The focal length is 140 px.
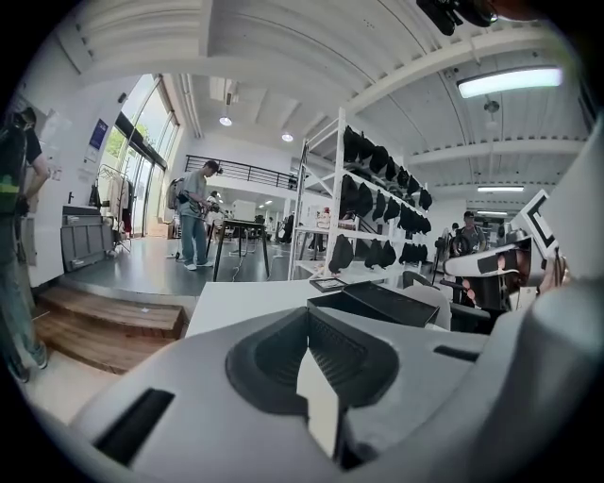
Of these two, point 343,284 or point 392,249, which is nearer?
point 343,284

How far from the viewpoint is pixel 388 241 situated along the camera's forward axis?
1211mm

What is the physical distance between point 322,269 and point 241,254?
2287mm

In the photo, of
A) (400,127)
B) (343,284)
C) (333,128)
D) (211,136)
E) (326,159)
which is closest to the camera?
(343,284)

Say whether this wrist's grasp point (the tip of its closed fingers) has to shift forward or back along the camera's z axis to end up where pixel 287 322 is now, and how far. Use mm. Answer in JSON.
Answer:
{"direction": "back", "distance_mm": 29}

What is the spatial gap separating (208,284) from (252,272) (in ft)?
5.57

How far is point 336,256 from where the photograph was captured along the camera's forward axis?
34.71 inches

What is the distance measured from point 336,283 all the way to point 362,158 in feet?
3.19

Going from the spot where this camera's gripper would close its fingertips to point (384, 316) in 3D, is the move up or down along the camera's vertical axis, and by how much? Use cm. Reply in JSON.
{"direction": "down", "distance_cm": 12.2}

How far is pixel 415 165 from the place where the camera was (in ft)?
8.11

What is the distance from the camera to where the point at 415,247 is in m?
1.61

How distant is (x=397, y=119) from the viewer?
1.58 meters

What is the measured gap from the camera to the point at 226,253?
2948mm

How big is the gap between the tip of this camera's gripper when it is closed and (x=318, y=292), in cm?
45.1

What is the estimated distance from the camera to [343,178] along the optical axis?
2.980 feet

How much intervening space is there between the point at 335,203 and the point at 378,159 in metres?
0.63

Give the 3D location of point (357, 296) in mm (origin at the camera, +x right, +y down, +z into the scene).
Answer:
(146, 159, 361)

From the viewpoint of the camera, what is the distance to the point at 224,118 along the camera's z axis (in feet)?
12.94

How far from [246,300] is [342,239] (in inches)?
27.34

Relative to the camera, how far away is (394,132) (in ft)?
6.21

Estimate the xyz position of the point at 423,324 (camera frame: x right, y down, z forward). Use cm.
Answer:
(24.0, 17.3, 20.9)

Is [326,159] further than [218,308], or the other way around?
[326,159]

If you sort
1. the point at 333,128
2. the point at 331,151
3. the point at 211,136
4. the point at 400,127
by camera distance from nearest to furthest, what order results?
the point at 333,128, the point at 331,151, the point at 400,127, the point at 211,136

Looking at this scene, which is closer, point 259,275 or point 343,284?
point 343,284

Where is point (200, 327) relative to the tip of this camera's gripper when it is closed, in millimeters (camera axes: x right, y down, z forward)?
(-235, 143, 132)

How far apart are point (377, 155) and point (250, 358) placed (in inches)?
55.11

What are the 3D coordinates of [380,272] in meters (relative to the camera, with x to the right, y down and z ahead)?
(0.746, 0.322, 1.261)
